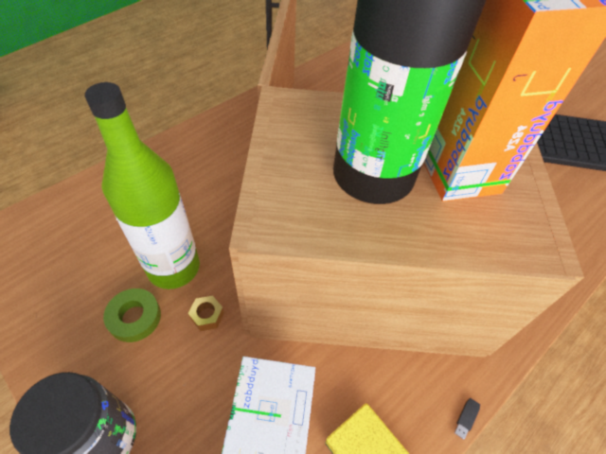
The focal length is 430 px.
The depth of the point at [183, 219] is 20.4 inches.
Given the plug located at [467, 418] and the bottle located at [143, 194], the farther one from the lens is the plug.
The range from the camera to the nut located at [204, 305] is 22.6 inches.
